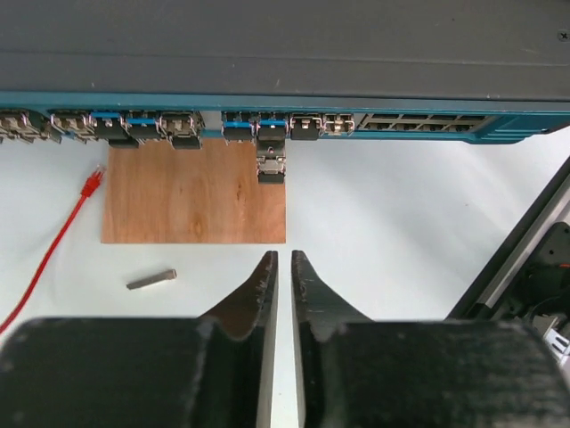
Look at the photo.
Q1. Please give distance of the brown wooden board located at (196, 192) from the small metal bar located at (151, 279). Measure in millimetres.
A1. Estimated: 118 millimetres.

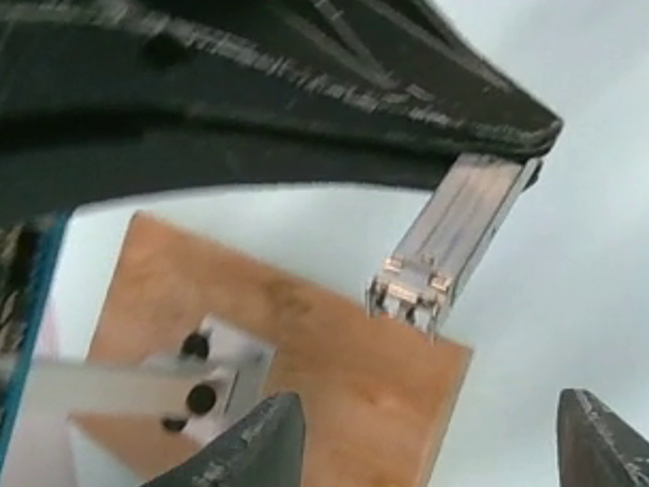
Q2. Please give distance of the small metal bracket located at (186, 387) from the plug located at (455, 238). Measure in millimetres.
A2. Estimated: 497 millimetres.

